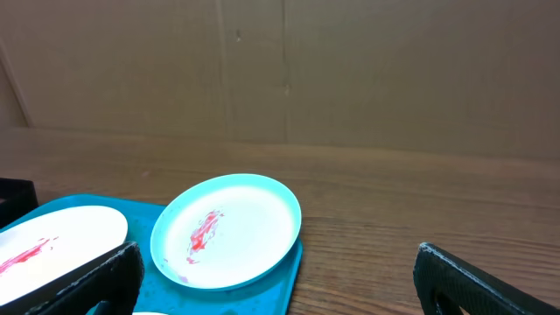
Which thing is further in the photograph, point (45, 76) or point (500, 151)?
point (45, 76)

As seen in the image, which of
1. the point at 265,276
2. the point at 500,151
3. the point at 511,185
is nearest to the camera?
the point at 265,276

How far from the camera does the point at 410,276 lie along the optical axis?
1.003ft

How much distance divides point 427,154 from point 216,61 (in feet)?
1.61

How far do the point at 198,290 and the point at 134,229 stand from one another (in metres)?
0.16

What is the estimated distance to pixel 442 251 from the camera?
8.3 centimetres

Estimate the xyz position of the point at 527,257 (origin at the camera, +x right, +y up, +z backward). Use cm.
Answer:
(28.3, -11.5, -31.9)

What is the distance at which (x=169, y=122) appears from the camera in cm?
73.3

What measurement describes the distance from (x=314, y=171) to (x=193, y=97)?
1.166ft

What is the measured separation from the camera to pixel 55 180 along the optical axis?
54.6 cm

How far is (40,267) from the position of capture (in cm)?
33.6

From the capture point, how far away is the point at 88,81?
752mm

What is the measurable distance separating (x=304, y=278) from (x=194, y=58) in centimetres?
53.4

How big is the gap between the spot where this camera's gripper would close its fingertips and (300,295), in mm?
225

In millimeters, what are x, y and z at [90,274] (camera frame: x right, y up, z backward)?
(-47, -30, -71)

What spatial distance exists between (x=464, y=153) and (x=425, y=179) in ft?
0.51

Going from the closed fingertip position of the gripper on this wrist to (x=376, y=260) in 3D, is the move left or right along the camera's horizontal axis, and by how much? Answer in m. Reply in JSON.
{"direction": "right", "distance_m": 0.116}

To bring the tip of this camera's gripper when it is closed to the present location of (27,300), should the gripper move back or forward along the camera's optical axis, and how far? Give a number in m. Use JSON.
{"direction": "back", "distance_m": 0.036}

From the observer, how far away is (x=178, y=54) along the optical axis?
0.65 metres

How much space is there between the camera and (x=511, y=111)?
517mm

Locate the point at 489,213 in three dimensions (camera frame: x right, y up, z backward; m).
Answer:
(0.297, -0.079, -0.394)

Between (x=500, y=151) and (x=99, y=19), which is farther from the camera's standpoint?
(x=99, y=19)

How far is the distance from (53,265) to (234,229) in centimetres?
21.8

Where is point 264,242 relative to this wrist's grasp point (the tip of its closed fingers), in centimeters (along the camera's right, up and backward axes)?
(-1.5, -6.9, -24.7)

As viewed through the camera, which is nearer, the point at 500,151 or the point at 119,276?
the point at 119,276

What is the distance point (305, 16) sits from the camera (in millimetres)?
547

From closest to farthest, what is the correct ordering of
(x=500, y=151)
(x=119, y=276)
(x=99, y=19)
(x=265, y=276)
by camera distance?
(x=119, y=276) < (x=265, y=276) < (x=500, y=151) < (x=99, y=19)
